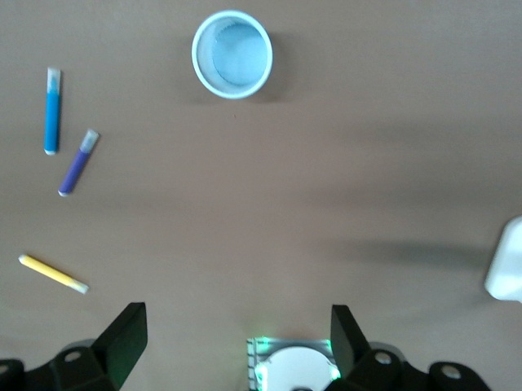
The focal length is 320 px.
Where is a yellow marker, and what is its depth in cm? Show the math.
Pixel: (53, 273)
Edges: (20, 256), (87, 290)
Span in pixels = sqrt((87 - 20)^2 + (290 - 256)^2) = 75 px
Real span ≈ 13.9 cm
Depth = focal length * real span / span in pixels = 320 * 13.9 / 75 = 59.3 cm
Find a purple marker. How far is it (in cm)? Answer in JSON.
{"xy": [77, 161], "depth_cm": 50.9}
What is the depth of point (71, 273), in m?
0.611
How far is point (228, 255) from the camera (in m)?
0.574
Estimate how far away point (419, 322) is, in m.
0.616
